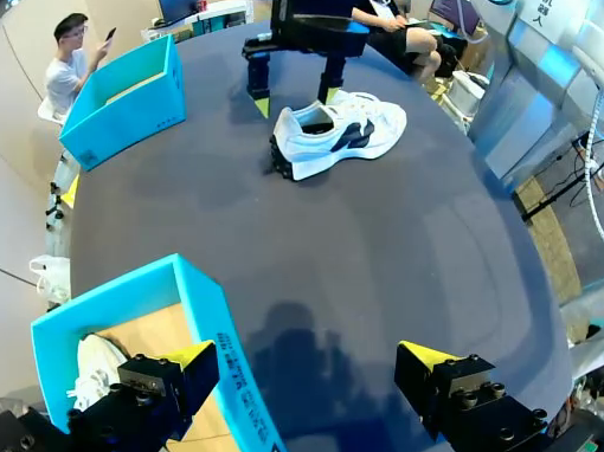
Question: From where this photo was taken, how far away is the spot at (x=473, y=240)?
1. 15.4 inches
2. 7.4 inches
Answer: 1

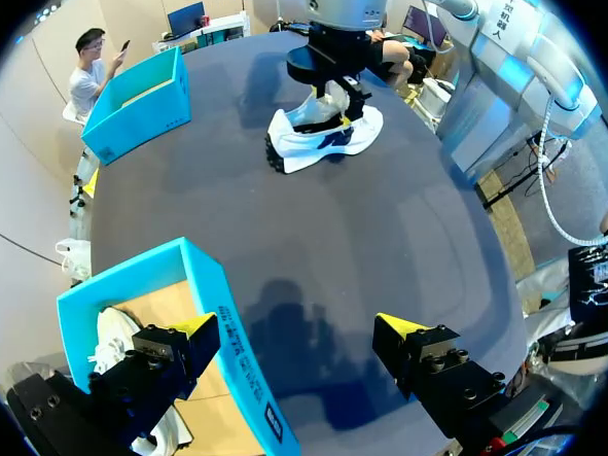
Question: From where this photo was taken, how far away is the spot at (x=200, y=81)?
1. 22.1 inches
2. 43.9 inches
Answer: 1

